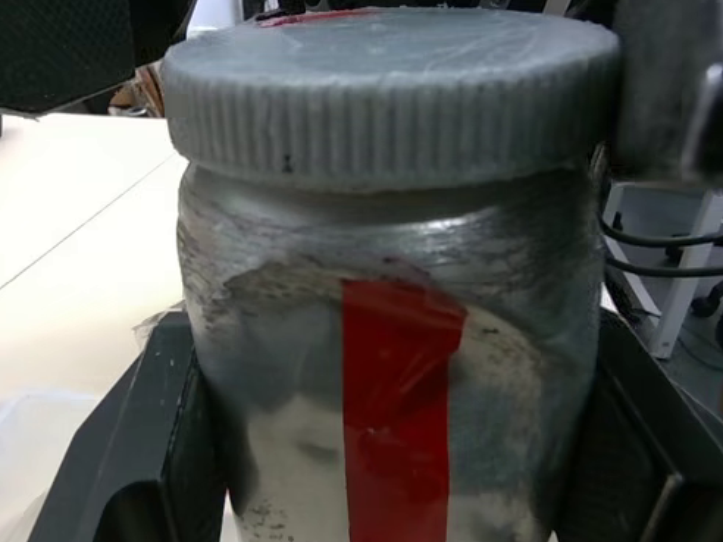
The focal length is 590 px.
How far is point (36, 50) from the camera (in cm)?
7.7
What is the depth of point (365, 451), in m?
0.063
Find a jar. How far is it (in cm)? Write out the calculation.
Pixel: (387, 404)
Edge pixels: (187, 309), (595, 309)
Size in the image = 595 - 187 = 408 px
True size ~ 4.5 cm
Distance = focal length * true size / size in the image = 590 * 4.5 / 408 = 6.5 cm
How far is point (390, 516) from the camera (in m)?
0.067
